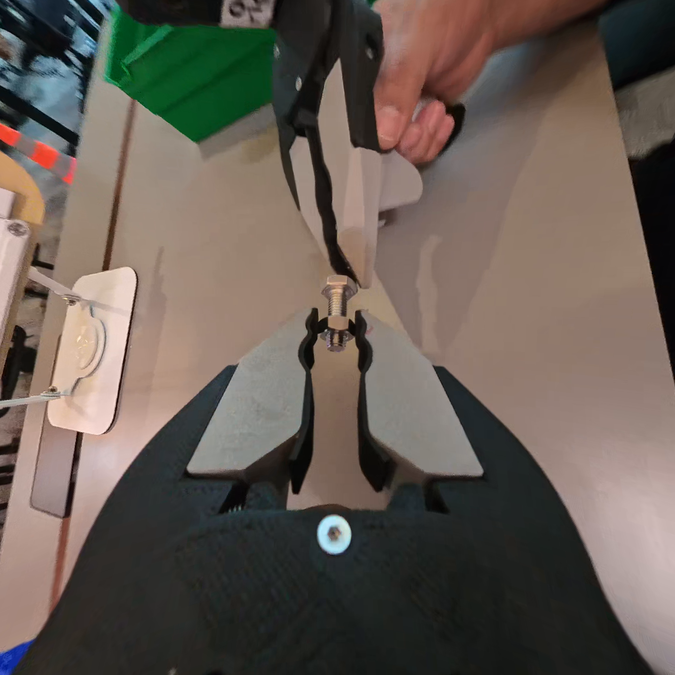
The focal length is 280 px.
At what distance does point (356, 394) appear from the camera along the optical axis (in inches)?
9.11

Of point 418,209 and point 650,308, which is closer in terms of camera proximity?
point 650,308

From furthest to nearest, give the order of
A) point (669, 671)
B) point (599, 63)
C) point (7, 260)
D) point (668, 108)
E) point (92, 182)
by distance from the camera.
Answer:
point (668, 108), point (92, 182), point (7, 260), point (599, 63), point (669, 671)

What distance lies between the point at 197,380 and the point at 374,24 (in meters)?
0.311

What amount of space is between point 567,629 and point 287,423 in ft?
0.198

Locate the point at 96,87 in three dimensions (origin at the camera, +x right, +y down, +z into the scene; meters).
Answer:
(-0.477, -0.495, 0.560)

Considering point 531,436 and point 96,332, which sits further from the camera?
point 96,332

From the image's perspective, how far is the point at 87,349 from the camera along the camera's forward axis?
0.391m

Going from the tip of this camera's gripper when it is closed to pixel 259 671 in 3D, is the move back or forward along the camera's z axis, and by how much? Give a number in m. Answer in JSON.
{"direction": "back", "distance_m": 0.116}

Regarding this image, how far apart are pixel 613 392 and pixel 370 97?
0.205 meters

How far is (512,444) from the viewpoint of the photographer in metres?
0.070

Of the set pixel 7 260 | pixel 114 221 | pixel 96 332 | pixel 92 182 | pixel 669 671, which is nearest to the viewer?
pixel 669 671

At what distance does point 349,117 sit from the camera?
12.6cm

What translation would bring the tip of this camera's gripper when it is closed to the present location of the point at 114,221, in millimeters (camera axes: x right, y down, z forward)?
(-346, -166, 288)

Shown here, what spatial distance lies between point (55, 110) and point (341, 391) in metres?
4.462

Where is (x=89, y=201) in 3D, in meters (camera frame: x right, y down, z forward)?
(-0.430, -0.234, 0.490)

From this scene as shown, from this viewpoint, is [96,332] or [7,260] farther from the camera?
[96,332]

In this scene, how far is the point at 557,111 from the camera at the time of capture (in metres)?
0.203

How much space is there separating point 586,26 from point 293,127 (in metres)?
0.231

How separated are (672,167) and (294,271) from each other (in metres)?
0.328

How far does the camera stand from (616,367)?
0.546ft

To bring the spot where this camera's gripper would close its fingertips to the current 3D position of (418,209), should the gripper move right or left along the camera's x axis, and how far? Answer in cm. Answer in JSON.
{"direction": "right", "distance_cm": 6.8}

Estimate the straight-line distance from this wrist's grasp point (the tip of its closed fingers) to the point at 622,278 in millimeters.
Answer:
176

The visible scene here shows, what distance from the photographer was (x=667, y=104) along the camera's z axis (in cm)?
81.8

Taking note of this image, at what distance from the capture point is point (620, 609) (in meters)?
0.150

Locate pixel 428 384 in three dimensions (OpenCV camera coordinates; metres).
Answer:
(0.028, 0.015, 0.087)

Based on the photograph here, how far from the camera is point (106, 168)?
482mm
